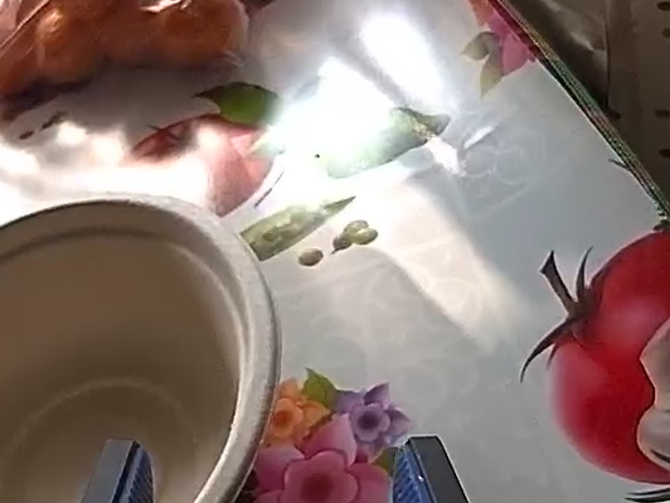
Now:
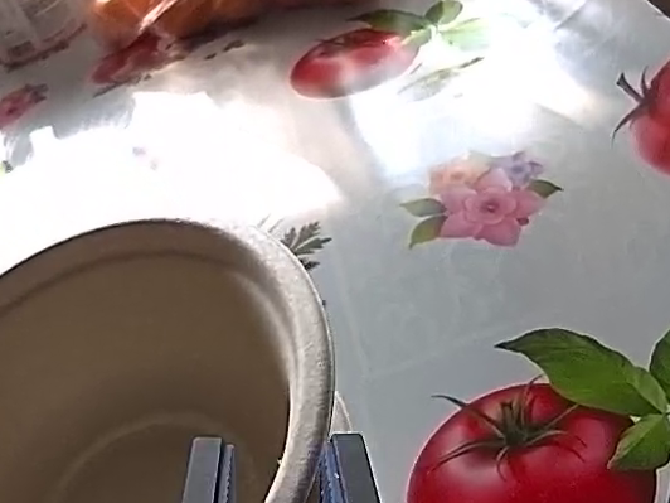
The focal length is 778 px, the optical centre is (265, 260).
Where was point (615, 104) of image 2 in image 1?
[533, 308]
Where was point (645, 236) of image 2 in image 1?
out of view
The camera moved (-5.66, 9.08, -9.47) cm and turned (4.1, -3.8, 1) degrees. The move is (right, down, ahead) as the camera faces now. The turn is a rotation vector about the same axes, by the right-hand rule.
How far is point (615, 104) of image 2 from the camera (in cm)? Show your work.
In image 1: (533, 308)
Lens distortion: too large to triangulate
Depth by eye ~ 29.4 cm
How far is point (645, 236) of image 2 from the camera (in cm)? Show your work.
In image 1: out of view, so can't triangulate
Depth by eye ~ 24.3 cm
